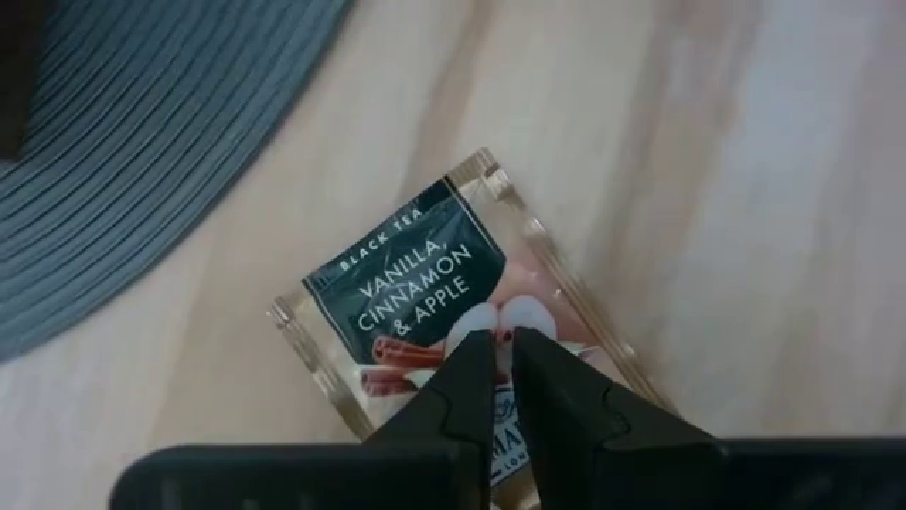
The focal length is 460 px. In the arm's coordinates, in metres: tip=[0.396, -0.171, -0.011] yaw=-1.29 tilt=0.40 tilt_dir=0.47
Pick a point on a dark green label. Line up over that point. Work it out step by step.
Dark green label: at (419, 271)
Where the gripper would land: (499, 339)
Error right in the image ≈ -0.018 m
Error up in the image ≈ 0.016 m
Image right, in the arm's axes = (cos(yaw), sin(yaw)) = (cos(-1.29), sin(-1.29)) = (0.277, -0.961)
Image up, in the arm's axes = (-sin(yaw), cos(yaw)) = (0.961, 0.277)
Move = error right · image right + error up · image up = -0.018 · (0.277, -0.961) + 0.016 · (0.961, 0.277) = (0.010, 0.022) m
Target = tip + move = (0.396, -0.171) + (0.010, 0.022) = (0.406, -0.149) m
Distance to move = √(0.010² + 0.022²) = 0.024 m
Lined up to begin with (within 0.02 m)? 0.024 ≥ 0.02, so no
